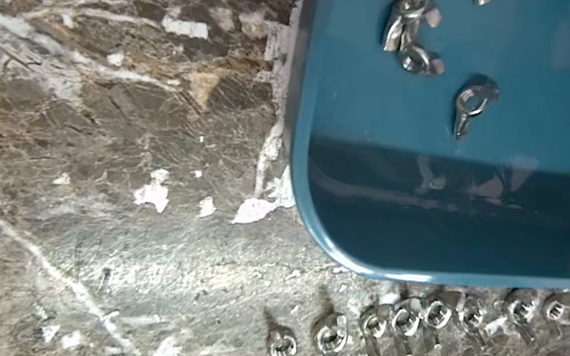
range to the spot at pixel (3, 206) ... 21.8cm.
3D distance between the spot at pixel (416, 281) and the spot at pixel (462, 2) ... 13.5cm.
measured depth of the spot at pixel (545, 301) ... 30.7cm.
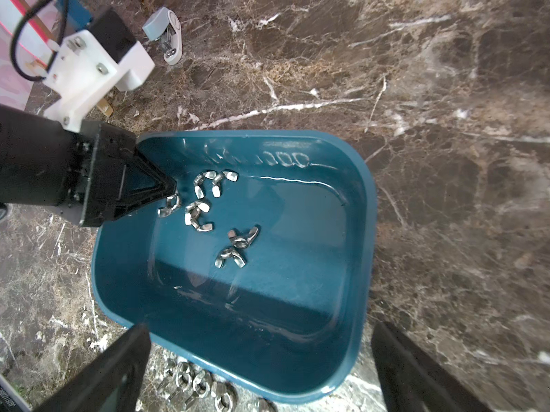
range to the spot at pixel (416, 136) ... 20.6cm.
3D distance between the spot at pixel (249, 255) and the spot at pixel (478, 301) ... 17.9cm.
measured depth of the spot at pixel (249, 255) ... 23.1cm.
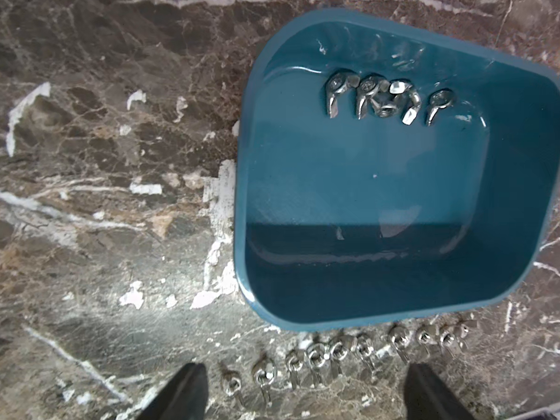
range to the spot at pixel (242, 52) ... 19.8cm.
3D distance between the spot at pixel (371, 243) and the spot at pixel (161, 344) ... 17.5cm.
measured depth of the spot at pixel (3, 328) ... 20.2cm.
